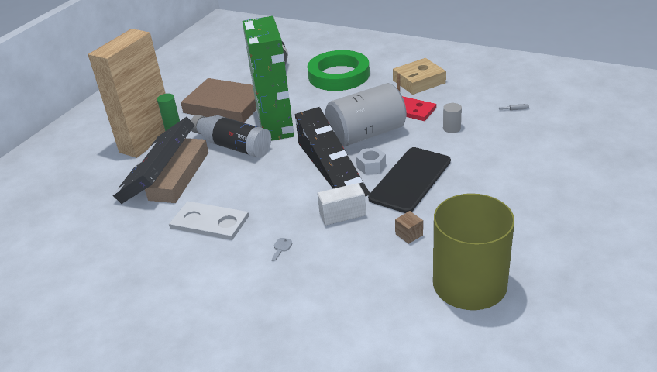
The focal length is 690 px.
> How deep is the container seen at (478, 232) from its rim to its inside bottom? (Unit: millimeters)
100
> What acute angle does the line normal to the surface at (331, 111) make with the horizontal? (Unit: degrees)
1
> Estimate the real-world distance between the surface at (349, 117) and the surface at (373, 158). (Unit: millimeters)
73
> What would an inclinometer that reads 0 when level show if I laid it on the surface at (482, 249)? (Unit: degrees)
90
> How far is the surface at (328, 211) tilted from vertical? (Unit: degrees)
1
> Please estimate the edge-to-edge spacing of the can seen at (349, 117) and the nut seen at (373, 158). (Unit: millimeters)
25
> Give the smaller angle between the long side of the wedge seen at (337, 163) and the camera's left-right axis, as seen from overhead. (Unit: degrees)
66
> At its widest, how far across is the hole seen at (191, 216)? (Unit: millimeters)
24
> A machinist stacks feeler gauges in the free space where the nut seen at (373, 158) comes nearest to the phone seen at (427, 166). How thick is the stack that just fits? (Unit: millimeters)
14
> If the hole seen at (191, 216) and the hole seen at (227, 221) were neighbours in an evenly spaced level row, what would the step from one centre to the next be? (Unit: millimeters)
54
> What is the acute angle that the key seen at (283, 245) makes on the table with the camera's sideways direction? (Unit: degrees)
67
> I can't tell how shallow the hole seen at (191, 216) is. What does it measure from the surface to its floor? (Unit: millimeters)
3
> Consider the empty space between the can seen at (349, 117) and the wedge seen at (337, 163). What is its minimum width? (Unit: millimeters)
8
